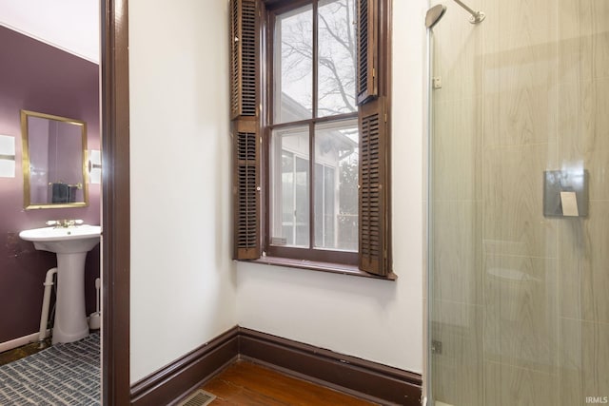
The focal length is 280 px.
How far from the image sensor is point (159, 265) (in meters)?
1.42

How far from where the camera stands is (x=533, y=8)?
45.2 inches

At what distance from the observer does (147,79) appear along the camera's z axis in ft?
4.47

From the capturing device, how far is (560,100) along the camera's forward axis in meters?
1.13

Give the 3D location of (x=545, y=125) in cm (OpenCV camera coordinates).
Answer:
(99, -32, 115)

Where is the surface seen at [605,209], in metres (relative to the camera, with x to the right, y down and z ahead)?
(1.16, 0.03, 1.08)

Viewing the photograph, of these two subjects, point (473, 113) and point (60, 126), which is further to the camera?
point (60, 126)

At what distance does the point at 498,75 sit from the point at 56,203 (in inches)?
124

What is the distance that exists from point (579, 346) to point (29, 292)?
3368 mm

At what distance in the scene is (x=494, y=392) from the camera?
4.16ft

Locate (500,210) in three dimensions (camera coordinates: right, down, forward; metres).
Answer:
(0.86, 0.03, 1.24)

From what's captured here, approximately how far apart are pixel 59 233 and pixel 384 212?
7.90ft

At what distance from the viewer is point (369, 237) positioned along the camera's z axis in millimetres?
1479

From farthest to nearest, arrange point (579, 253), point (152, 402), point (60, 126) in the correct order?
point (60, 126) → point (152, 402) → point (579, 253)

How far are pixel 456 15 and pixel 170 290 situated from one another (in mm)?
1930

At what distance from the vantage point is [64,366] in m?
1.81

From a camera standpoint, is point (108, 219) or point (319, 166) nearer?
point (108, 219)

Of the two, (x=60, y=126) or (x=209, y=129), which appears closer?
(x=209, y=129)

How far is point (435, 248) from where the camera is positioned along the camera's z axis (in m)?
1.36

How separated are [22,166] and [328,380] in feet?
8.76

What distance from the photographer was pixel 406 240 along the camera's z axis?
55.7 inches

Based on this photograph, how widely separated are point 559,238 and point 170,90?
191cm

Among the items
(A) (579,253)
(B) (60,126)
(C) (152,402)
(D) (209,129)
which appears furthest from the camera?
(B) (60,126)
